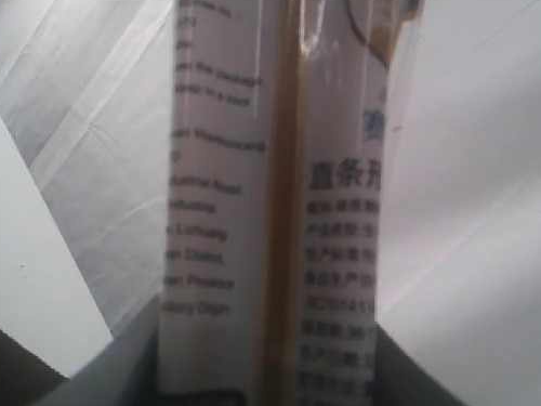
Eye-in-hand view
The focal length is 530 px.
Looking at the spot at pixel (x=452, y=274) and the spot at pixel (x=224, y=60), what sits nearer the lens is the spot at pixel (x=224, y=60).
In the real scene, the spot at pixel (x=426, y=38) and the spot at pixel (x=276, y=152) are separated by 509 millimetres, point to point.
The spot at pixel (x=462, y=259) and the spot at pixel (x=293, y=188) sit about 458 millimetres from each other.
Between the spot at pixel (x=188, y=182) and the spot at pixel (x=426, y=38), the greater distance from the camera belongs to the spot at pixel (x=426, y=38).
